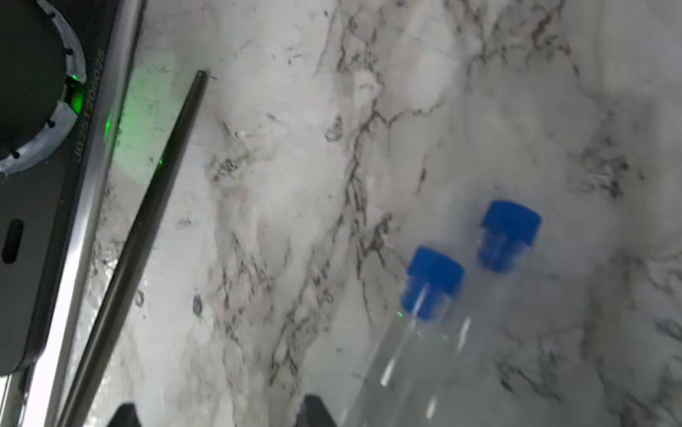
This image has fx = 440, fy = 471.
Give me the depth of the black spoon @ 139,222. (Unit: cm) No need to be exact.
15 centimeters
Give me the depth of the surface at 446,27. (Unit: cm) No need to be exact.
18 centimeters
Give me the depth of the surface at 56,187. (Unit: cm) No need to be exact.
14 centimeters
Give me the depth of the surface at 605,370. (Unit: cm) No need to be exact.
18 centimeters
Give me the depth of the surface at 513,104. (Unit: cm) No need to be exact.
18 centimeters
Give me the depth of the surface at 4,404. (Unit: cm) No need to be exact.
14 centimeters
